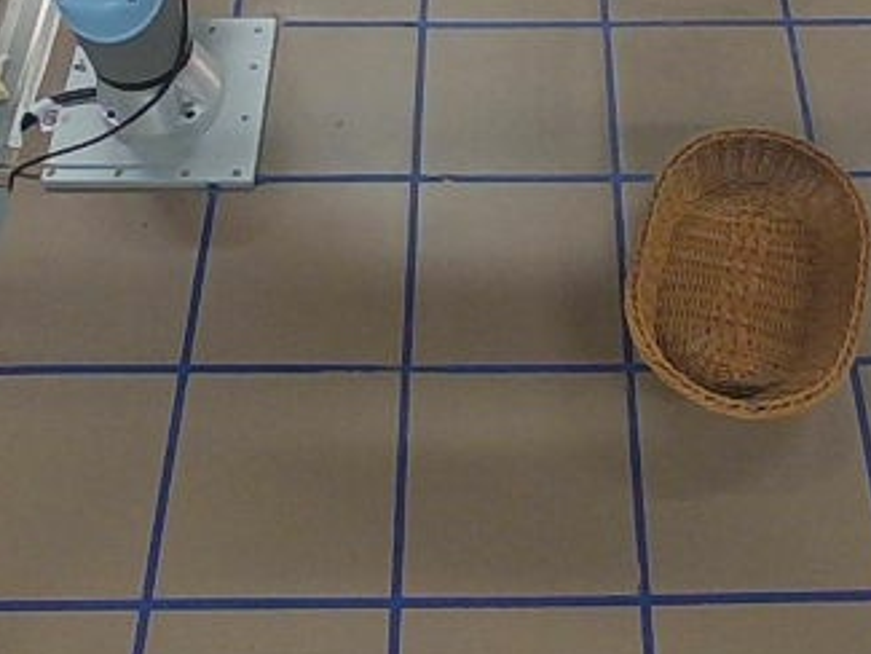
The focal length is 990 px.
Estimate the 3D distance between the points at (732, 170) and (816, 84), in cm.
19.7
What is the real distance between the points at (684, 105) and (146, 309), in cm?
68.2
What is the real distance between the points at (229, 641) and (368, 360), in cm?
30.3
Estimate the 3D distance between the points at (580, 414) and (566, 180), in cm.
29.0
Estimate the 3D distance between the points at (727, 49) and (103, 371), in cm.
84.0
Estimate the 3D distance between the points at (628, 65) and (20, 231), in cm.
76.0
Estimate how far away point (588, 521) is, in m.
0.984
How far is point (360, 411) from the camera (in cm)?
104.1
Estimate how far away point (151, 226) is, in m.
1.152
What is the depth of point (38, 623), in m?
0.937
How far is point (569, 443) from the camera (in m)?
1.025
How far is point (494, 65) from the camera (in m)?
1.266
